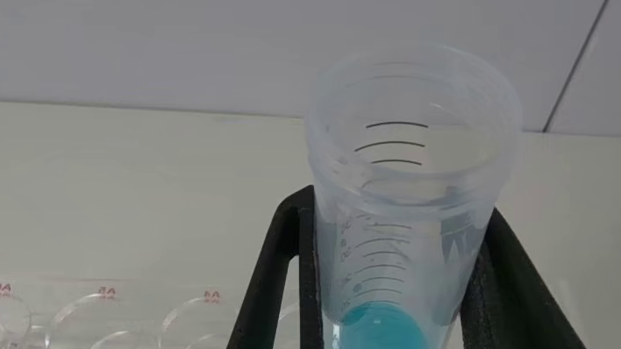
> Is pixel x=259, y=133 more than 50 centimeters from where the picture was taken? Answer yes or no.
No
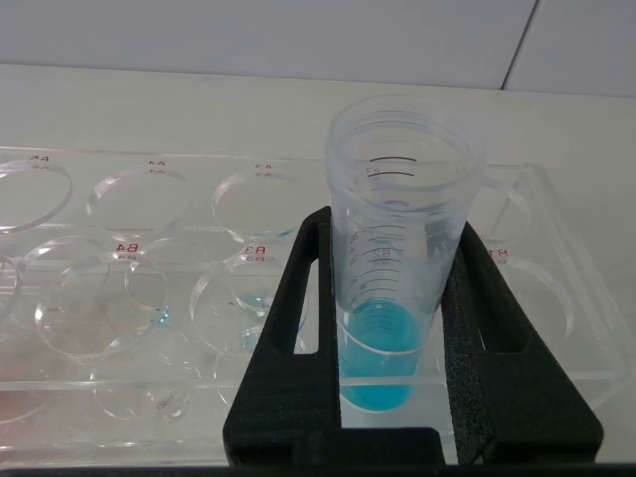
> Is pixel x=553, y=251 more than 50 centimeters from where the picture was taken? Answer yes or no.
No
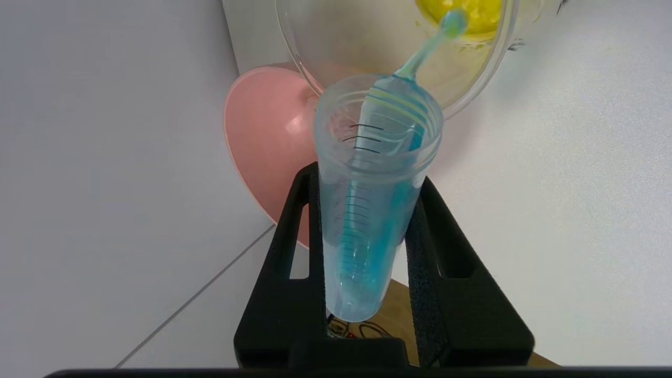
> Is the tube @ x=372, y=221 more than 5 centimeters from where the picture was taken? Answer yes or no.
Yes
